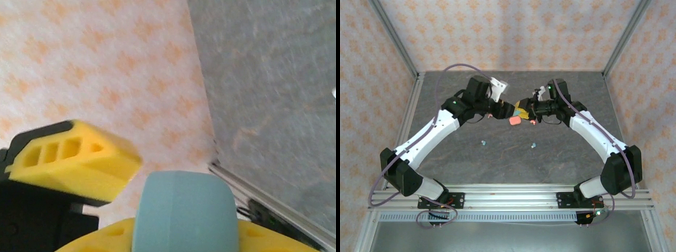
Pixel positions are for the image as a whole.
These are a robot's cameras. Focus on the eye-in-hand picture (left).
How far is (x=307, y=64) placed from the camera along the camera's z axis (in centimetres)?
34.6

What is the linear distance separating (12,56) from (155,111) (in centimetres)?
34.3

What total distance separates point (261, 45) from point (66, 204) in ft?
1.208

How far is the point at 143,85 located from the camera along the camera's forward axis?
2.391 ft

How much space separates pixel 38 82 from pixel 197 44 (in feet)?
1.216

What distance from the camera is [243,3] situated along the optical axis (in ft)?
1.433

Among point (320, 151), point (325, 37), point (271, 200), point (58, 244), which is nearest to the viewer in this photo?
point (58, 244)

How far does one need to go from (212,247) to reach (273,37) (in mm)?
384

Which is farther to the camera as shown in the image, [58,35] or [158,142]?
[158,142]

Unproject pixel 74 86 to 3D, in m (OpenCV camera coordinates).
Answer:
(-0.218, -0.092, 0.683)

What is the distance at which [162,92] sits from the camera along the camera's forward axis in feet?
2.448

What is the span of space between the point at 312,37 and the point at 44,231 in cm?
33.5

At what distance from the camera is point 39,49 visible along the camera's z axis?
65.0 cm

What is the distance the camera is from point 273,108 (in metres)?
0.443

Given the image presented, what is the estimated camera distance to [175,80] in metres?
0.751

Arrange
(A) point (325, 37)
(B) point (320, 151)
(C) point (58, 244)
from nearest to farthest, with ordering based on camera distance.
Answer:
(C) point (58, 244) → (A) point (325, 37) → (B) point (320, 151)

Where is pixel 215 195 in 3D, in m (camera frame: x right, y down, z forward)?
(0.013, 0.019, 0.079)

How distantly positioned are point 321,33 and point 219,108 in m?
0.335

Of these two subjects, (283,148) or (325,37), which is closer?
(325,37)

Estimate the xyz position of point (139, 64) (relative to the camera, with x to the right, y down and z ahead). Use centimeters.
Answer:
(-7.1, -15.4, 71.8)

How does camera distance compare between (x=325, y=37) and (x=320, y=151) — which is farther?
(x=320, y=151)

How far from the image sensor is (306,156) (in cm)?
39.7

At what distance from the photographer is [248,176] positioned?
23.44 inches
